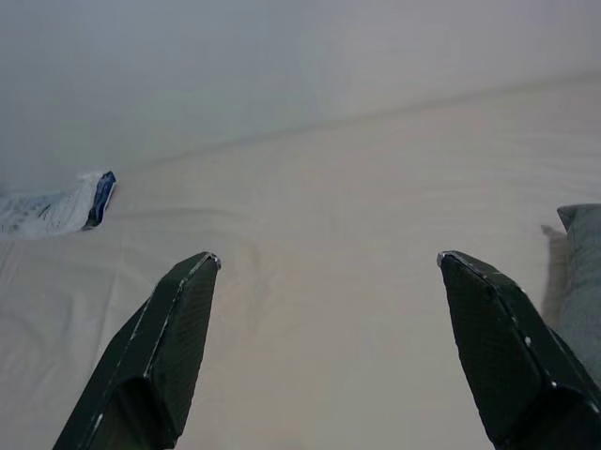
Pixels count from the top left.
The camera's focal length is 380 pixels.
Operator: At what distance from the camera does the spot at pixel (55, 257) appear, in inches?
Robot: Around 29.3 in.
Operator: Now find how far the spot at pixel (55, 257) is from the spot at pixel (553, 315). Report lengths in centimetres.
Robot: Straight line: 83.2 cm.
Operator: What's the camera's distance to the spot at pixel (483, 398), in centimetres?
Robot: Looks like 8.5 cm.
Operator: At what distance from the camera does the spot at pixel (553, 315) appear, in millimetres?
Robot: About 443 mm from the camera.
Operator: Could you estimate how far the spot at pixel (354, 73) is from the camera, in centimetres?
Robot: Roughly 86.4 cm.
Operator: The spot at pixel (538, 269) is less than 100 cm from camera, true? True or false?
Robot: True.
